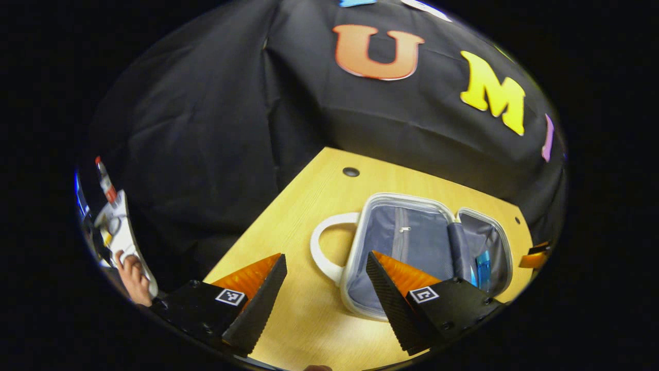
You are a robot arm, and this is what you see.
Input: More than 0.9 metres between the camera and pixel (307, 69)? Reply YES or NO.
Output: NO.
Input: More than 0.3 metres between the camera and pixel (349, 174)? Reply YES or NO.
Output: YES.
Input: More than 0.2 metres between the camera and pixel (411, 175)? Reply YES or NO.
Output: YES.
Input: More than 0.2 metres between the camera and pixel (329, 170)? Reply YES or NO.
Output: YES.
